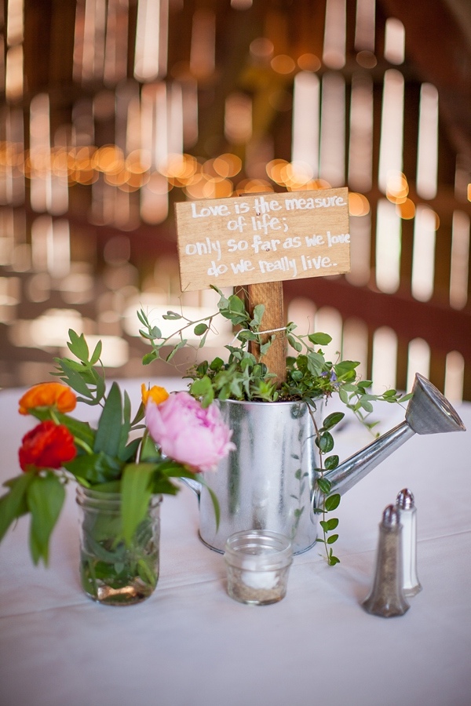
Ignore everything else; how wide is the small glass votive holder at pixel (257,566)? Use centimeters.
Roughly 6 centimeters.
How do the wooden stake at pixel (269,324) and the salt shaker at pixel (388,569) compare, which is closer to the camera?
The closer one is the salt shaker.
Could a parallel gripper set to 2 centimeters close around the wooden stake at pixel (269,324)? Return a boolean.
false
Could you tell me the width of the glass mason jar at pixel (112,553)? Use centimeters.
8 centimeters wide.
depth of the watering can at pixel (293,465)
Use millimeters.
1046 millimeters from the camera.
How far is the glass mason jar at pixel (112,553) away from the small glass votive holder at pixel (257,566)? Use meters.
0.15 meters
